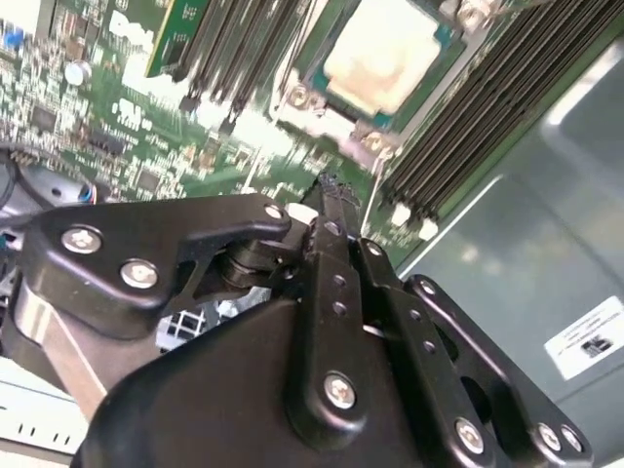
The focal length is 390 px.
depth at the cpu at pixel (384, 54) (inches): 6.9
distance from camera to pixel (291, 424) (inches): 2.4
pixel (559, 87) depth (inches): 7.5
